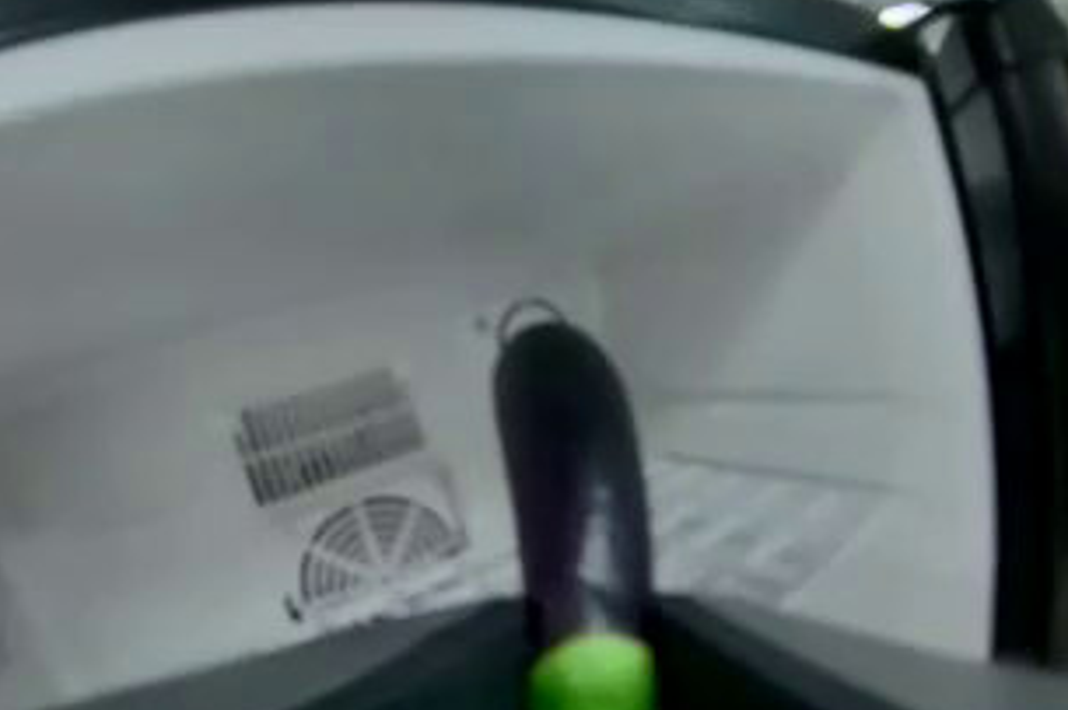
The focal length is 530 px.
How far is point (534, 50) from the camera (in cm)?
8.1
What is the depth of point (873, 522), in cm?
18.9
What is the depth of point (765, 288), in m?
0.223
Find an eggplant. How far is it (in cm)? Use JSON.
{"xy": [590, 603], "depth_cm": 9.8}
